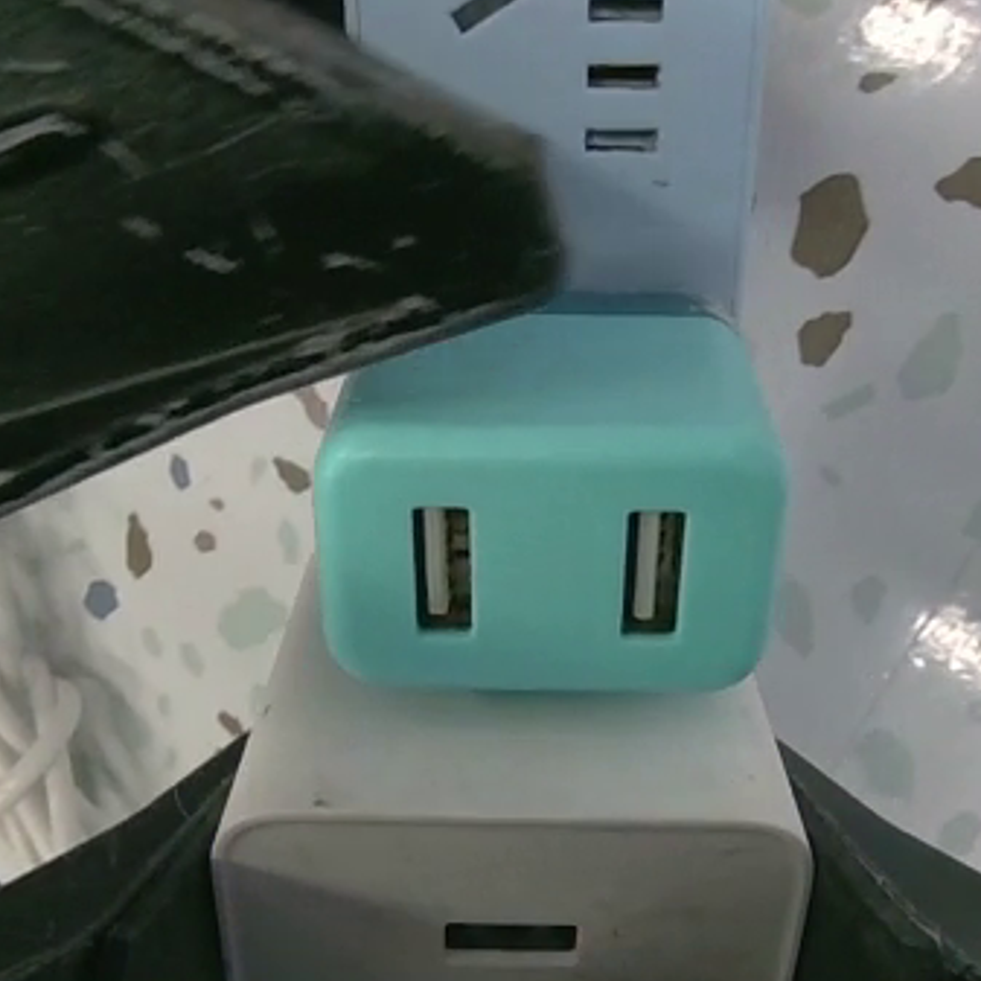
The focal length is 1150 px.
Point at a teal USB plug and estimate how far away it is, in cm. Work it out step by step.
Pixel: (548, 490)
Endpoints: (315, 499), (784, 499)
Size in pixels = 784 − 315 = 469 px
Physical size ≈ 3.9 cm
Distance = focal length × physical size / size in pixels = 1150 × 3.9 / 469 = 9.6 cm
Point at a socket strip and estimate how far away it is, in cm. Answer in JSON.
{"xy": [601, 24], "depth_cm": 11.5}
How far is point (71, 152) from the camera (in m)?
0.079
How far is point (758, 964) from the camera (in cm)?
10.7
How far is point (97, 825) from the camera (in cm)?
37.7
